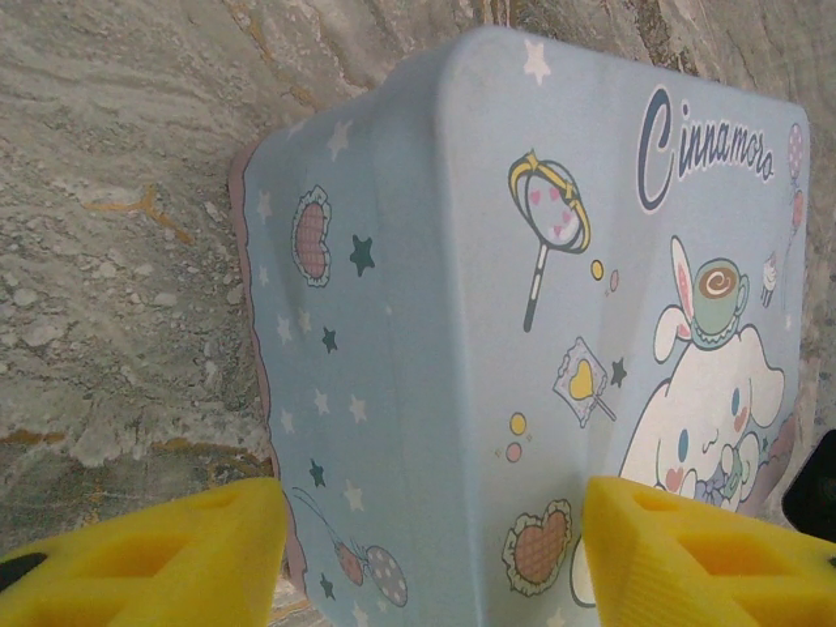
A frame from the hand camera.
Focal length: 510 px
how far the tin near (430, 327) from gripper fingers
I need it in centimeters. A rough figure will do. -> About 4 centimeters straight-line.
